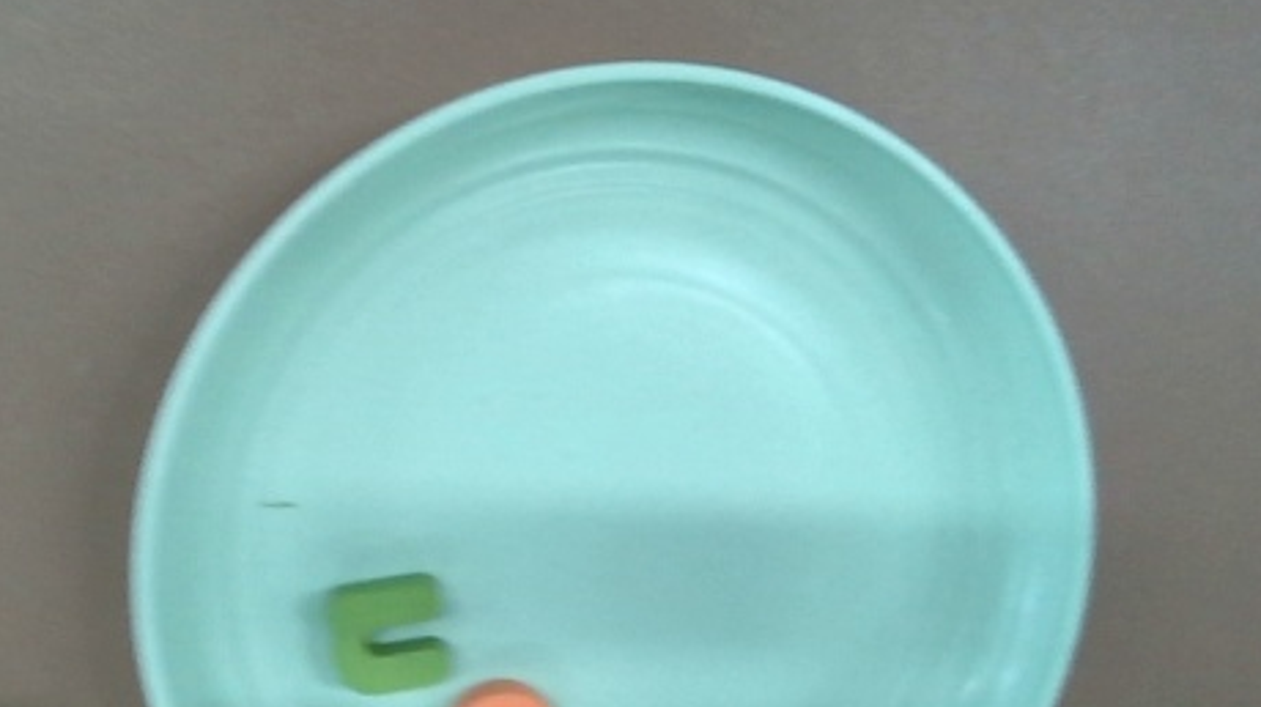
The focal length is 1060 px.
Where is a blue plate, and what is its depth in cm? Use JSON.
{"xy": [648, 354], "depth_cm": 22.6}
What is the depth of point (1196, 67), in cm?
24.3
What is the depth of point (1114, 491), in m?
0.257
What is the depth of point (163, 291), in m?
0.215
